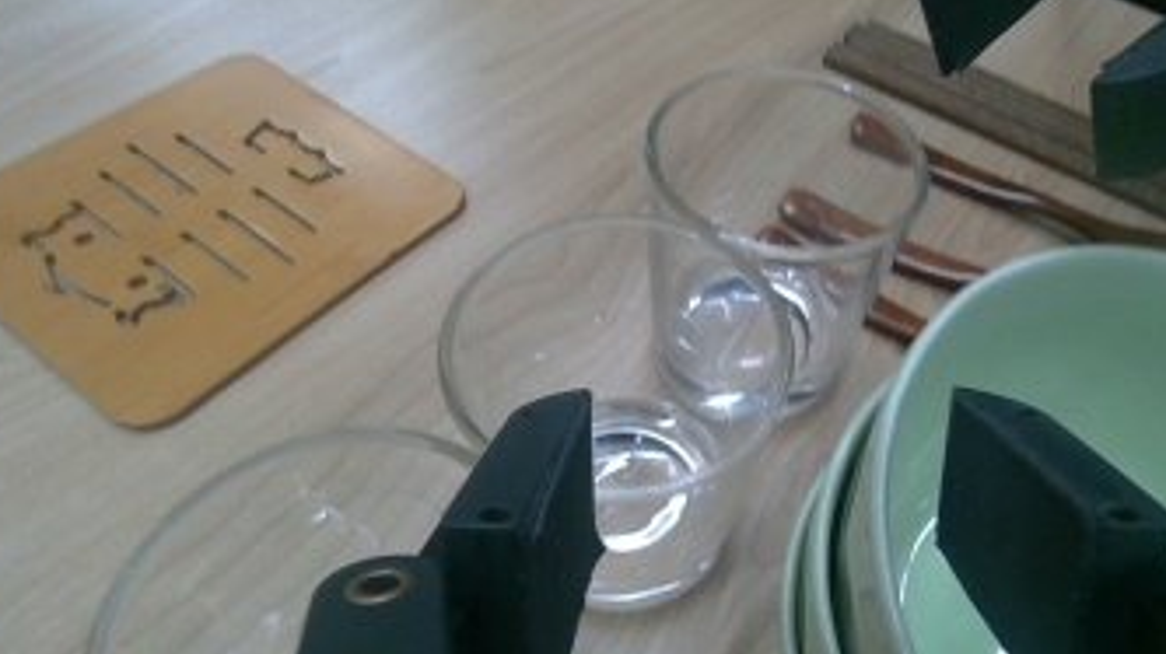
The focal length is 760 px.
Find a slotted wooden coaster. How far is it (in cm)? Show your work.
Location: (155, 246)
Opposite edges: (21, 338), (336, 106)
Apparent size = sqrt((336 - 21)**2 + (338 - 106)**2) = 391 px
True size ~ 14.2 cm
Distance = focal length * true size / apparent size = 760 * 14.2 / 391 = 27.6 cm
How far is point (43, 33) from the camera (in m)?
0.328
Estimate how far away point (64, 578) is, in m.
0.205
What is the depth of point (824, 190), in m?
0.254
